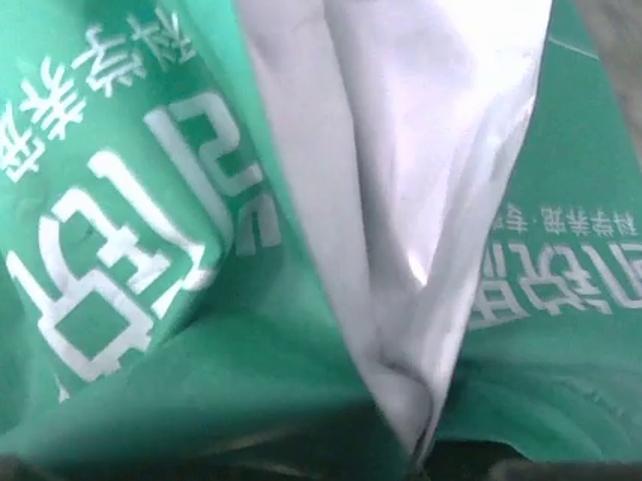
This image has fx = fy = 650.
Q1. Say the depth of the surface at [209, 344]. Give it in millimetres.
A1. It's 68 mm away.

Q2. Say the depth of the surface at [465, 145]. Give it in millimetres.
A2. It's 70 mm away.

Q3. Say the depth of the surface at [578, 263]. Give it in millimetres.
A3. It's 89 mm away.

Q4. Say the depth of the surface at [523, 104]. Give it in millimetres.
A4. It's 69 mm away.

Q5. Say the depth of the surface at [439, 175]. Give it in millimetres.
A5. It's 70 mm away.

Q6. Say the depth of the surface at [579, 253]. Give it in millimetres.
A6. It's 90 mm away.

